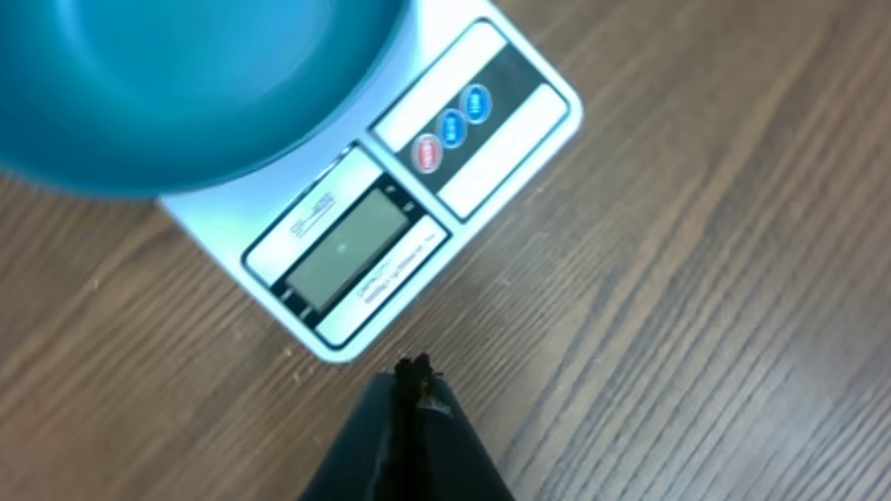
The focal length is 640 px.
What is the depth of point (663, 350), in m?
0.28
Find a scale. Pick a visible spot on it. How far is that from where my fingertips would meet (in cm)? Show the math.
Where the fingertips would meet: at (409, 405), depth ≈ 9.5 cm
Scale: at (332, 229), depth ≈ 25.8 cm
Forward = object depth − fingertip depth = 25.8 − 9.5 = 16.3 cm
Right of the fingertips ≈ -3.3 cm
Down from the fingertips ≈ -1.3 cm
Straight-line distance = √(forward² + right² + down²) = √(16.3² + (-3.3)² + (-1.3)²) = 16.7 cm
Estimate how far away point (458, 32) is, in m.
0.26
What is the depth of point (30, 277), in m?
0.27
